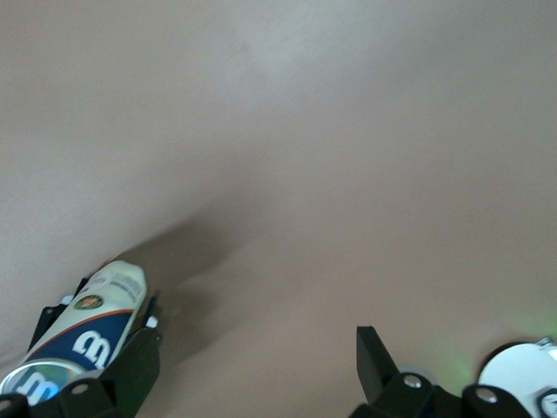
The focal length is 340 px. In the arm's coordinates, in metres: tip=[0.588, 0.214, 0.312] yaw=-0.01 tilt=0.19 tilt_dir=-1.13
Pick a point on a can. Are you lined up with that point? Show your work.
Can: pixel (83, 340)
Going straight down, the gripper lands at: (250, 188)
Offset right in the picture ≈ -0.155 m
Offset up in the picture ≈ -0.091 m
Picture right, in the arm's axes = (cos(yaw), sin(yaw)) = (cos(-0.01), sin(-0.01)) = (1.000, -0.010)
Picture up, in the arm's axes = (-sin(yaw), cos(yaw)) = (0.010, 1.000)
Move = offset right × picture right + offset up × picture up = -0.155 × (1.000, -0.010) + (-0.091) × (0.010, 1.000) = (-0.156, -0.089) m
Target = tip + move = (0.588, 0.214) + (-0.156, -0.089) = (0.432, 0.125) m
Distance to move = √((-0.156)² + (-0.089)²) = 0.180 m
Lined up (within 0.02 m)? 0.180 ≥ 0.02, so no
